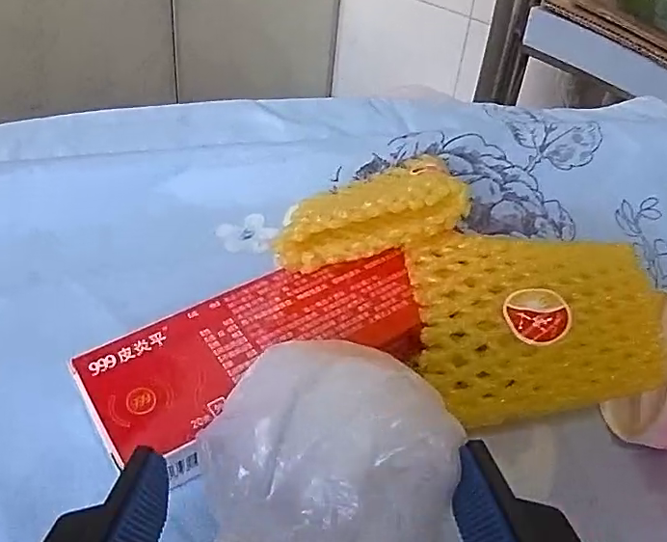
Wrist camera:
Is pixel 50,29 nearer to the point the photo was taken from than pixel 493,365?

no

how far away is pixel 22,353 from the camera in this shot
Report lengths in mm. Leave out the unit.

176

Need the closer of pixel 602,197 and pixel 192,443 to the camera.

pixel 192,443

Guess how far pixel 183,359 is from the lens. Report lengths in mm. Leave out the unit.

154

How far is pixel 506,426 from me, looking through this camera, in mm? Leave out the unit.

178

